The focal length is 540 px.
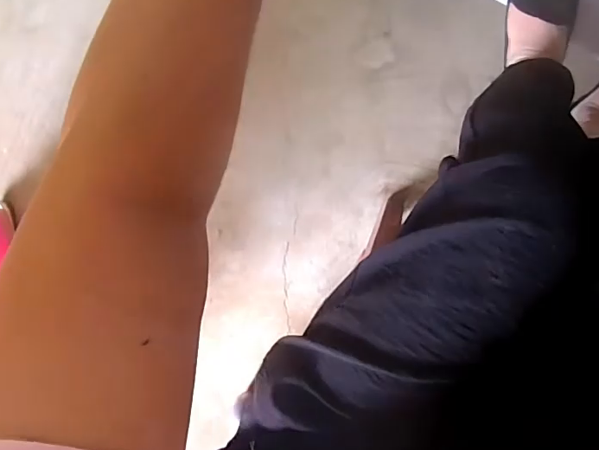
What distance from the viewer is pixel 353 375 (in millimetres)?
405

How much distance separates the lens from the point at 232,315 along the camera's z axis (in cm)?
113.8

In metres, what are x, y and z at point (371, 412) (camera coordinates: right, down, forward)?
(0.059, 0.151, 0.411)

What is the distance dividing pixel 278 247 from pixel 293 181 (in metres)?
0.139

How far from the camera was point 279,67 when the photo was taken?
0.940m

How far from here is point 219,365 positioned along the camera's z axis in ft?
3.888

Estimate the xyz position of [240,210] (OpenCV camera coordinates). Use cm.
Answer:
(-11.8, -2.9, 106.1)

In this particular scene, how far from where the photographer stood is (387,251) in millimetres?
408

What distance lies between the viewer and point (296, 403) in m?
0.431

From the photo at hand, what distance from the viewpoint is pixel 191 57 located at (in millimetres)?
178

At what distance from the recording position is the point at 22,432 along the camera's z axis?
0.128 m

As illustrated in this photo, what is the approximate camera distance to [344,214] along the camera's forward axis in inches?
39.00

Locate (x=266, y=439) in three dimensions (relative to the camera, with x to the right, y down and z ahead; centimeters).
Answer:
(-2.8, 18.0, 42.5)
